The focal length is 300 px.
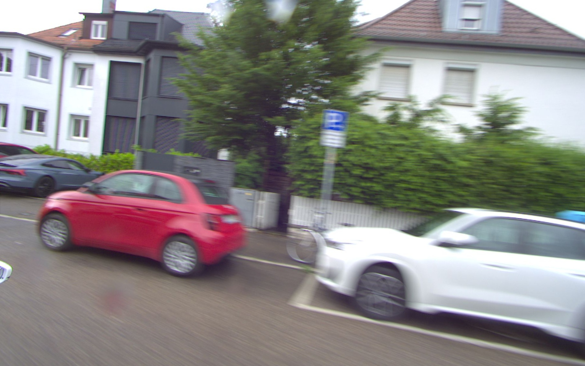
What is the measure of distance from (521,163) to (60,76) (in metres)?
23.5

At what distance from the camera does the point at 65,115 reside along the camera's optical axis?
1859cm

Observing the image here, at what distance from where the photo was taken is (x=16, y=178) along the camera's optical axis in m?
9.41

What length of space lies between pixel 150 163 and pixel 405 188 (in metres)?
7.62

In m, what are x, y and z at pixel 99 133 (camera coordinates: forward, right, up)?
(18.19, -11.76, 3.34)

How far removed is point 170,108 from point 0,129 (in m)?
10.8

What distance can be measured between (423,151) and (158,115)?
13.9 meters

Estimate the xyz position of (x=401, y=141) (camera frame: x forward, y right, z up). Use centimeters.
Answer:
(796, 285, 128)

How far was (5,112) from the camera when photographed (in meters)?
19.5

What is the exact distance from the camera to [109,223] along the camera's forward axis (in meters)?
4.77

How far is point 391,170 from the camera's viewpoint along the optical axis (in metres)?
7.82

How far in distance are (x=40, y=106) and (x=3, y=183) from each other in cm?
1162

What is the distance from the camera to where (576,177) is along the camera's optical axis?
7123 millimetres

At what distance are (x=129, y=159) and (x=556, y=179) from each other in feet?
52.8

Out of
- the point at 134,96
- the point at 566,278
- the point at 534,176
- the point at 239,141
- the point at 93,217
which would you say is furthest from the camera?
the point at 134,96

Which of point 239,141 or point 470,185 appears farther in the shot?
point 239,141

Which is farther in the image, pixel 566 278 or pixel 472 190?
pixel 472 190

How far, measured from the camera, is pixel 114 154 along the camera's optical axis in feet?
48.2

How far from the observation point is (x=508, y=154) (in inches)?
288

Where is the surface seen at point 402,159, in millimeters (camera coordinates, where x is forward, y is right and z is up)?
(7782, 2827, 792)

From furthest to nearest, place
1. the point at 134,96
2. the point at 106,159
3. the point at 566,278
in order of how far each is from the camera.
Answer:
the point at 134,96 > the point at 106,159 > the point at 566,278

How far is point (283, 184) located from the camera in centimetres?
1102

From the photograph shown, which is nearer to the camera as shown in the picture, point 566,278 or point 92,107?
point 566,278
